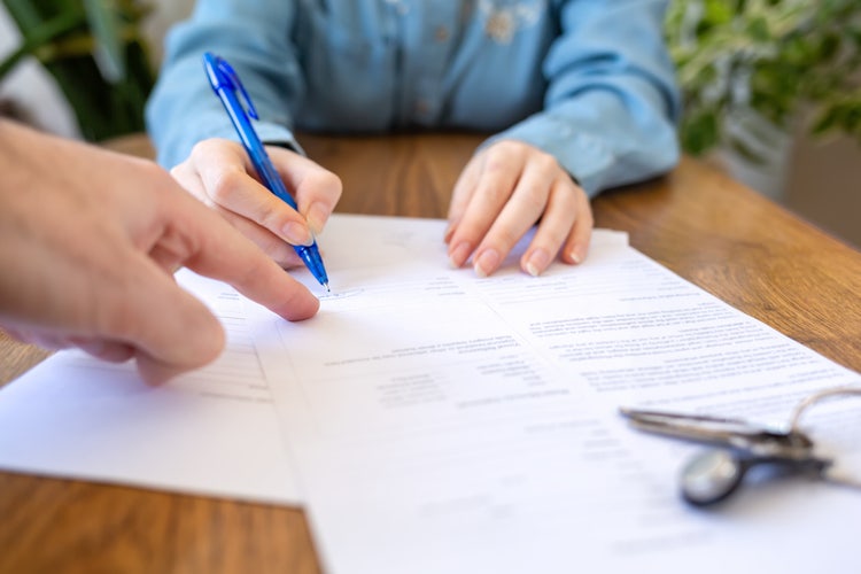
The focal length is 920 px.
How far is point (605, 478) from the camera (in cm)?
29.7
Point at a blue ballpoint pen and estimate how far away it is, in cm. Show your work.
Pixel: (256, 148)
Edges: (208, 52), (327, 288)
Apparent size = √((327 - 208)² + (288 - 52)²) = 264 px
True size ≈ 13.1 cm
Distance from the camera = focal length · true size / apparent size = 920 · 13.1 / 264 = 45.7 cm
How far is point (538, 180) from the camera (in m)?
0.499
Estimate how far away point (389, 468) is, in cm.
29.8
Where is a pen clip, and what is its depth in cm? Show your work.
Pixel: (226, 79)
Edges: (203, 54), (258, 118)
Apparent size = √((258 - 203)² + (118 - 54)²) = 84 px
True size ≈ 4.3 cm
Distance from the camera = focal length · true size / apparent size = 920 · 4.3 / 84 = 47.1 cm
